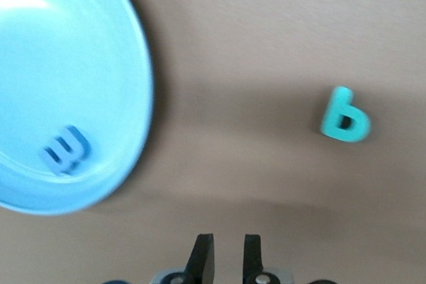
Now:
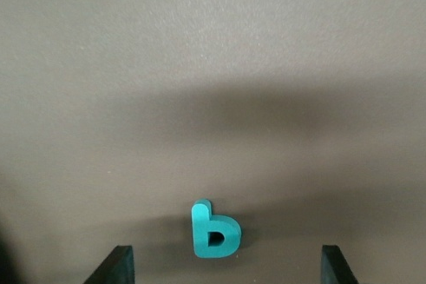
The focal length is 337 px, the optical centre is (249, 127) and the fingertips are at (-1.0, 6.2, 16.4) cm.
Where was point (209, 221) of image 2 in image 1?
[347, 105]
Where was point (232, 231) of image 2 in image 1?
[364, 122]
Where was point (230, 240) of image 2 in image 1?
[359, 129]
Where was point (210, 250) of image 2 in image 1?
[337, 131]
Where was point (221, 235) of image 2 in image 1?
[353, 122]
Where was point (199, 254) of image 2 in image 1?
[324, 131]
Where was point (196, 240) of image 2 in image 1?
[327, 118]
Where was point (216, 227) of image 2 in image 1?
[351, 114]
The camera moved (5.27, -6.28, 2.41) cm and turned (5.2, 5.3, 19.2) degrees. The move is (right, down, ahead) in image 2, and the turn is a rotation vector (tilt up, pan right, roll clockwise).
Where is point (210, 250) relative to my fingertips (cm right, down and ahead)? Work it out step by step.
In image 1: (337, 131)
Lens distortion: small
With the camera's turn undone = (337, 131) rotated by (-5.2, -5.3, -19.2) degrees = (307, 137)
Disparity in y = 137 - 250 = -113 px
Pixels from centre = 137 - 127 = 10 px
Depth = (focal length * move down - pixels from centre * move ahead) / disparity = (337 * (-6.28) - 10 * 2.41) / (-113) = (-2116.36 - 24.1) / (-113) = -2140.46 / (-113) = 18.9 cm
Right of the camera = (x - centre x) * depth / focal length = (210 - 249) * 18.9 / 337 = -2.2 cm
Down from the camera = (y - centre y) * depth / focal length = (250 - 127) * 18.9 / 337 = 6.9 cm
Offset = (right, down, depth) - fingertips = (-2.2, 6.9, 18.9) - (-1.0, 6.2, 16.4) = (-1.2, 0.7, 2.5) cm
If I closed now, would that point be between the fingertips? no
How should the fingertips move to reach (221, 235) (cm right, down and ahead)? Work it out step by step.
In image 1: (353, 122)
Lens distortion: small
With the camera's turn undone = (353, 122) rotated by (-5.2, -5.3, -19.2) degrees = (318, 124)
Disparity in y = 124 - 235 = -111 px
Pixels from centre = 124 - 127 = -3 px
Depth = (focal length * move down - pixels from centre * move ahead) / disparity = (337 * (-6.28) - (-3) * 2.41) / (-111) = (-2116.36 - (-7.23)) / (-111) = -2109.13 / (-111) = 19.0 cm
Right of the camera = (x - centre x) * depth / focal length = (221 - 249) * 19.0 / 337 = -1.6 cm
Down from the camera = (y - centre y) * depth / focal length = (235 - 127) * 19.0 / 337 = 6.1 cm
Offset = (right, down, depth) - fingertips = (-1.6, 6.1, 19.0) - (-1.0, 6.2, 16.4) = (-0.6, -0.1, 2.6) cm
If I closed now, would that point be between the fingertips? no
